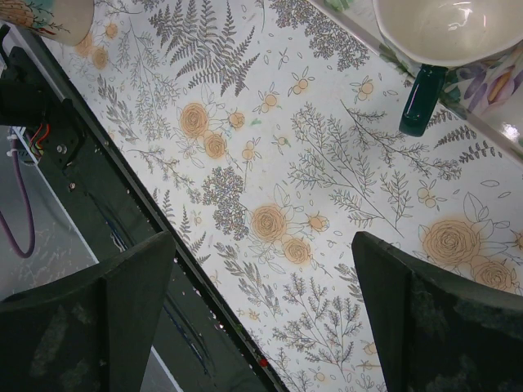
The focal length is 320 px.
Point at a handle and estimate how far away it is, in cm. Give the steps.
Pixel: (429, 81)
Opposite edges: (410, 94), (434, 104)
Apparent span = √((434 - 410)² + (104 - 94)²) = 26 px
True span ≈ 1.4 cm
Distance from the camera = focal length × true span / apparent span = 320 × 1.4 / 26 = 17.2 cm
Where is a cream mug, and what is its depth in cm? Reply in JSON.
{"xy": [436, 37], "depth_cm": 25.4}
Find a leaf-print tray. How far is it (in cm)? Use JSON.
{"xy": [496, 118], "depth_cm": 24.5}
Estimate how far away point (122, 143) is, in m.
0.421
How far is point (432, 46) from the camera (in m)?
0.256
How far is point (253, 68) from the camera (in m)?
0.331
